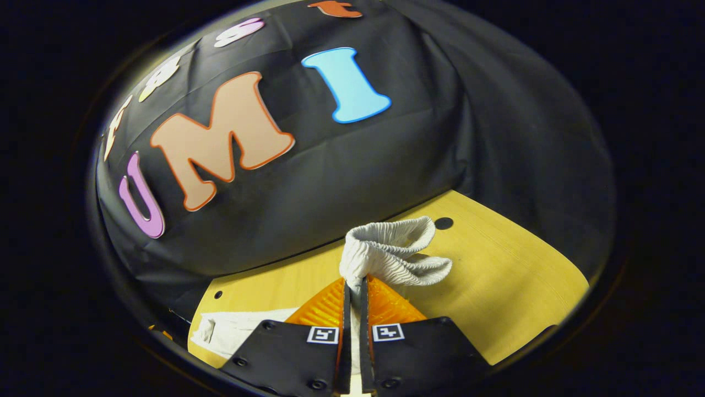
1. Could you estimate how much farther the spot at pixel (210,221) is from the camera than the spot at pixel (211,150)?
approximately 78 millimetres
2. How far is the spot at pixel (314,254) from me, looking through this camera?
approximately 520 millimetres
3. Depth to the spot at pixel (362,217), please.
approximately 514 millimetres
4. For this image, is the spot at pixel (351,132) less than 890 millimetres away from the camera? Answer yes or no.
yes
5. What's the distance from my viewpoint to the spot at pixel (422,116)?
approximately 441 millimetres
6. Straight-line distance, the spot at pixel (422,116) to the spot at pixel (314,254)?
approximately 582 millimetres
